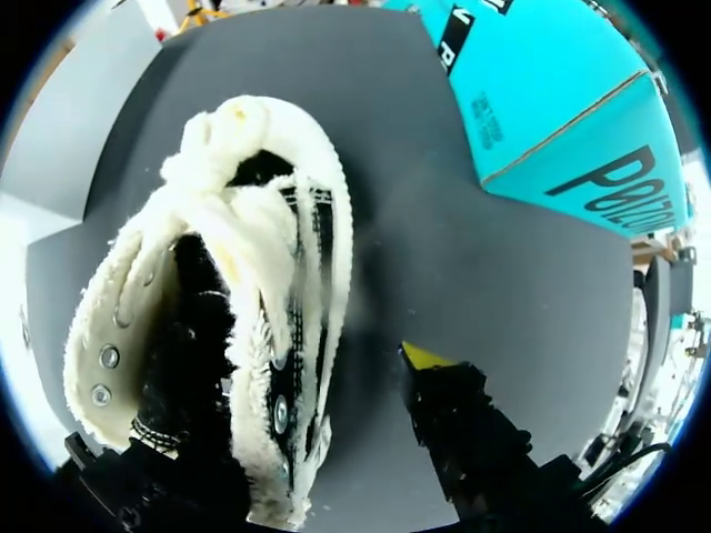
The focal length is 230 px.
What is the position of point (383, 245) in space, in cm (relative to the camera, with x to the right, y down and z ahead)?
(1.7, -1.1, 14.1)

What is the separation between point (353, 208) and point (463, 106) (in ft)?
0.439

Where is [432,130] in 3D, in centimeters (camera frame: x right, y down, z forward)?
(5.9, -10.2, 15.3)

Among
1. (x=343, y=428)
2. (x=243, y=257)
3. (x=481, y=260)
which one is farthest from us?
(x=481, y=260)

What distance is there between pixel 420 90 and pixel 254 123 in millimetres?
157

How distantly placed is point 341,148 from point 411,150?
4.9cm

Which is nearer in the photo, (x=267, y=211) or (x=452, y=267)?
(x=267, y=211)

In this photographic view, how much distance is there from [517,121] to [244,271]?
0.157m

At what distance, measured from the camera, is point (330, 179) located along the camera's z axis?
0.297ft

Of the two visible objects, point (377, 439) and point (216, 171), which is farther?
point (377, 439)

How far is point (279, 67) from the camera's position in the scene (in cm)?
14.8

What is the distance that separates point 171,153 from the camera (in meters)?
0.132

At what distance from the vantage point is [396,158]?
0.148 m

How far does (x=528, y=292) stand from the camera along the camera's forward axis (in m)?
0.150

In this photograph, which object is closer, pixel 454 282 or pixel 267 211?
pixel 267 211

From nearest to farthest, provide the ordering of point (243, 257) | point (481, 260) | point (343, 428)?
point (243, 257), point (343, 428), point (481, 260)

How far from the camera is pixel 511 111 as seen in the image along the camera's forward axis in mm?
98

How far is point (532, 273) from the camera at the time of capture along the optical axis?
0.152 meters

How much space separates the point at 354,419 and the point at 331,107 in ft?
0.717

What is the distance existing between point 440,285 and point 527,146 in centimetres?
10.3

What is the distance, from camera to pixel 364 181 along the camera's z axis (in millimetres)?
143

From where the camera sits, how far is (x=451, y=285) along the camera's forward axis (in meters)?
0.143

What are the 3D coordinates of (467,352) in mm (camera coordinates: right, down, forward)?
(76, 61, 140)
